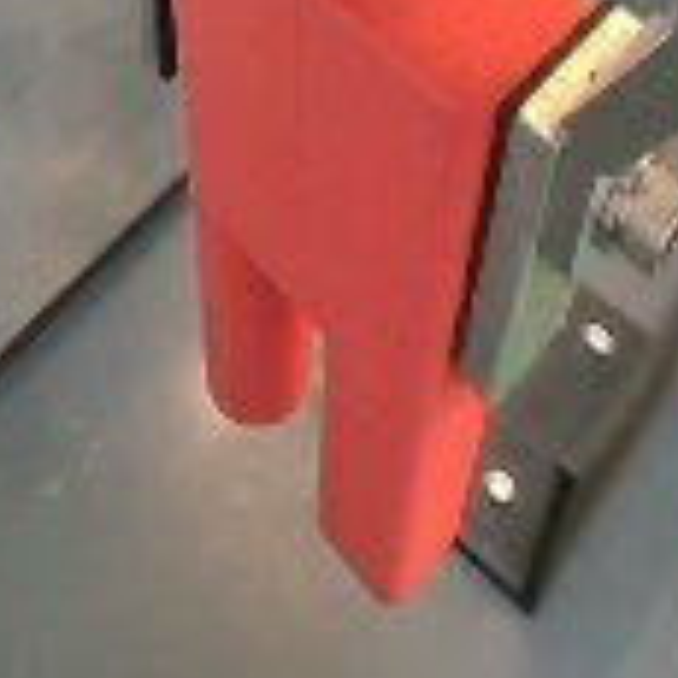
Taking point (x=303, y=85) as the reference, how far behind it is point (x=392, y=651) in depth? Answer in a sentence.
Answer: The depth of point (x=392, y=651) exceeds that of point (x=303, y=85) by 8.6in.
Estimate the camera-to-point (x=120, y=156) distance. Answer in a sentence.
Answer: From where the picture was taken, point (x=120, y=156) is about 17.1in away.
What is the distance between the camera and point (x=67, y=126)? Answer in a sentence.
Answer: The distance from the camera to point (x=67, y=126) is 16.5in.
